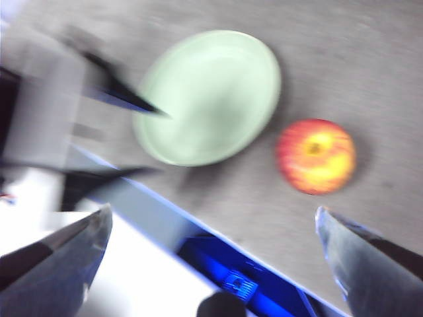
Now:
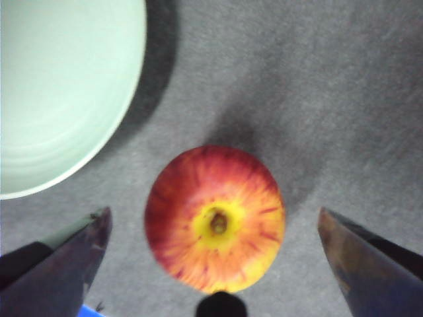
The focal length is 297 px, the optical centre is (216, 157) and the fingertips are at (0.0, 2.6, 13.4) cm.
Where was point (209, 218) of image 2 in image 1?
[310, 147]
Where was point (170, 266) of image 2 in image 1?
[289, 163]
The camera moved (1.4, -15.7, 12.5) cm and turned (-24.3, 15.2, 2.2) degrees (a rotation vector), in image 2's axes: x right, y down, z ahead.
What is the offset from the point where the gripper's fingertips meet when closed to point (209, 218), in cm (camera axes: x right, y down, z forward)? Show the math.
In image 1: (310, 147)
Lens distortion: small
Corrected for the turn = (310, 147) rotated by (24.3, -15.2, -2.2) degrees = (230, 11)
Parallax in y = 11 - 218 = -207 px
Pixels from centre = 11 - 157 = -146 px
Depth = (focal length * move down - pixels from centre * move ahead) / parallax = (297 * (-15.7) - (-146) * 12.5) / (-207) = (-4662.9 - (-1825)) / (-207) = -2837.9 / (-207) = 13.7 cm
Right of the camera = (x - centre x) * depth / focal length = (209 - 216) * 13.7 / 297 = -0.3 cm
Down from the camera = (y - centre y) * depth / focal length = (218 - 157) * 13.7 / 297 = 2.8 cm
From the fingertips = (right, down, depth) - fingertips = (-0.3, 2.8, 13.7) - (0.0, 2.6, 13.4) = (-0.3, 0.2, 0.3) cm
Between the fingers? yes
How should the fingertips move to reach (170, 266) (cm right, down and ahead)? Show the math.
In image 1: (289, 163)
Lens distortion: small
Corrected for the turn = (289, 163) rotated by (24.3, -15.2, -2.2) degrees = (208, 30)
Parallax in y = 30 - 266 = -236 px
Pixels from centre = 30 - 157 = -127 px
Depth = (focal length * move down - pixels from centre * move ahead) / parallax = (297 * (-15.7) - (-127) * 12.5) / (-236) = (-4662.9 - (-1587.5)) / (-236) = -3075.4 / (-236) = 13.0 cm
Right of the camera = (x - centre x) * depth / focal length = (170 - 216) * 13.0 / 297 = -2.0 cm
Down from the camera = (y - centre y) * depth / focal length = (266 - 157) * 13.0 / 297 = 4.8 cm
From the fingertips = (right, down, depth) - fingertips = (-2.0, 4.8, 13.0) - (0.0, 2.6, 13.4) = (-2.0, 2.2, -0.4) cm
Between the fingers? no
